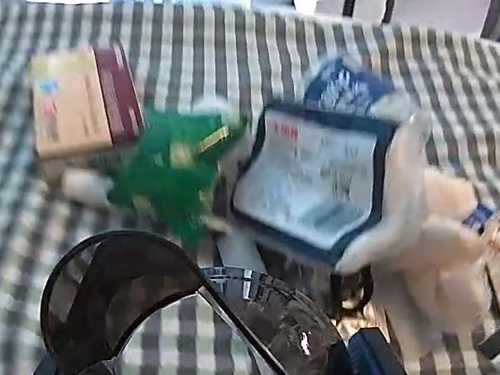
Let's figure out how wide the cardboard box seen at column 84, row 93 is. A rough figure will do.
Approximately 0.07 meters.
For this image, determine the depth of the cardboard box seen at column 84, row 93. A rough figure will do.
Estimated at 0.35 meters.
